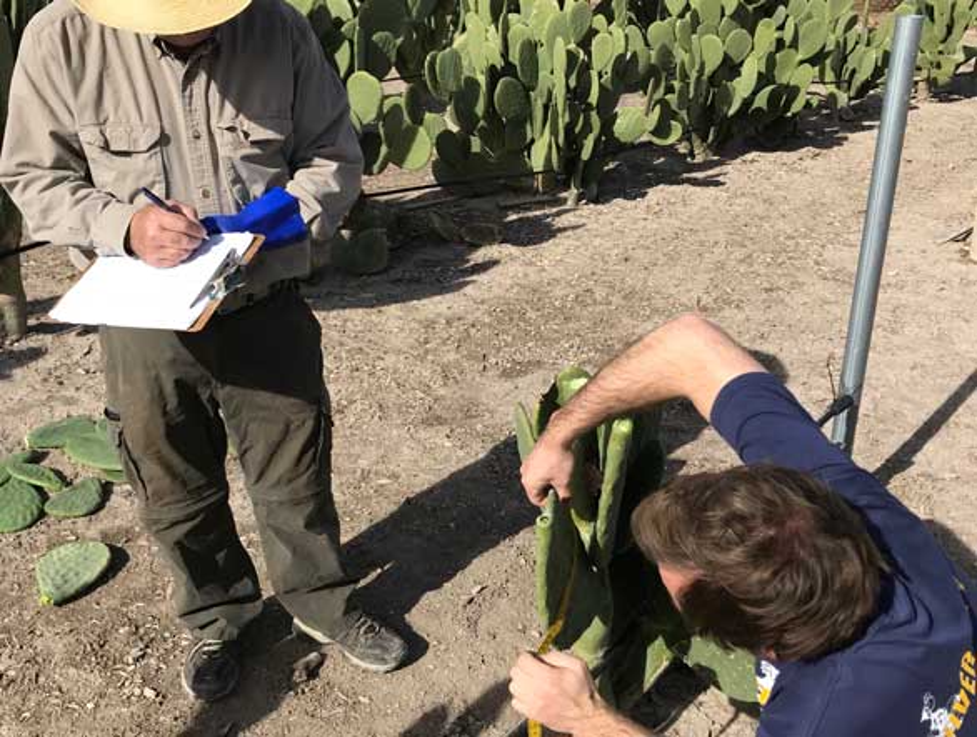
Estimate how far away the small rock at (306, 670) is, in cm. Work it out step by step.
Edges: (291, 677), (325, 657)
Real span ≈ 9.4 cm
Span in the image = √((325 − 291)² + (677 − 657)²) = 39 px
Focal length ≈ 1040 px
Distance = focal length × real span / span in the image = 1040 × 9.4 / 39 = 250.7 cm
